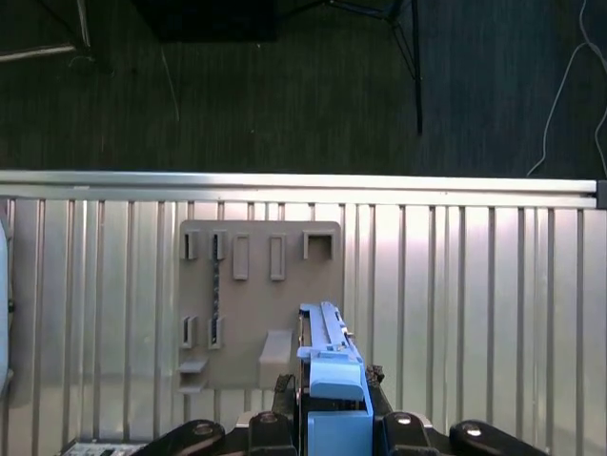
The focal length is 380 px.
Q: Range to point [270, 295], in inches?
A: Approximately 19.0 in.
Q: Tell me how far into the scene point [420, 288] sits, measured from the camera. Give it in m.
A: Its depth is about 0.494 m.
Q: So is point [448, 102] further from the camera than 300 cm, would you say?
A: no
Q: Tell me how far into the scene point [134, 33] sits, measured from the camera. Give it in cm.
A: Maybe 133.4 cm.
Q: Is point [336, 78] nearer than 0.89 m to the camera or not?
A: no
